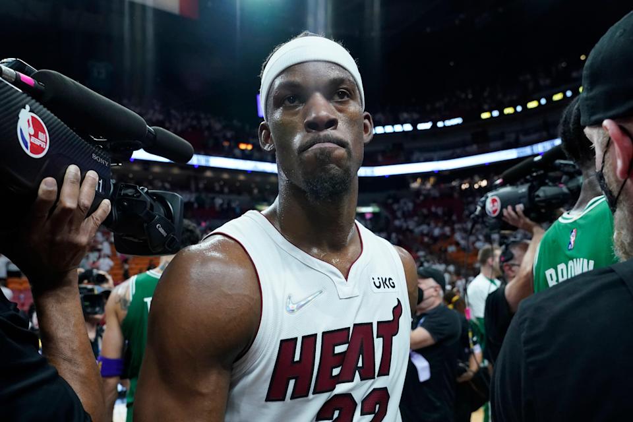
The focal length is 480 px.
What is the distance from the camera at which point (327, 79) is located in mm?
1763

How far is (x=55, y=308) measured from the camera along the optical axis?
110 cm

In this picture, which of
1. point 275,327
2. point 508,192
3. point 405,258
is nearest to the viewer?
point 275,327

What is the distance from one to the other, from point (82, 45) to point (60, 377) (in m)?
22.3

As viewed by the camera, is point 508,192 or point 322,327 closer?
point 322,327

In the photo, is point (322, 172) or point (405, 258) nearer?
point (322, 172)

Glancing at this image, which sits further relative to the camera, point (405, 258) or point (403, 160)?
point (403, 160)

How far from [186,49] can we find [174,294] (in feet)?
78.0

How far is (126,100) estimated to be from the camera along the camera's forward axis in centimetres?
2216

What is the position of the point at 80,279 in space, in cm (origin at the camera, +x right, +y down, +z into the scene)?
(-198, 58, 401)

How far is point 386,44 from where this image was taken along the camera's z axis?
26266 millimetres

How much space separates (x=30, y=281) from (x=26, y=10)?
824 inches

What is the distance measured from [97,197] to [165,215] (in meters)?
0.33

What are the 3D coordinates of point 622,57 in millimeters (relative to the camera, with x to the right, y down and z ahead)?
(548, -275, 855)

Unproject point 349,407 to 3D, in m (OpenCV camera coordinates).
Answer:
(0.10, 0.61, 1.49)

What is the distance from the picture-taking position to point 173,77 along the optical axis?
24.1 m

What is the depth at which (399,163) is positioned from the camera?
93.1ft

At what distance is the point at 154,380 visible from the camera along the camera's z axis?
1329 millimetres

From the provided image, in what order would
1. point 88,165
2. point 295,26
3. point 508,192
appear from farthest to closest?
point 295,26, point 508,192, point 88,165

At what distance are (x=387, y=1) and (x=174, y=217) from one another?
26.3 metres

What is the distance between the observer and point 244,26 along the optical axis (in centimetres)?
2358

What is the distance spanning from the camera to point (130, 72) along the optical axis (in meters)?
21.6

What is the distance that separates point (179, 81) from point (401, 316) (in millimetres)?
24891
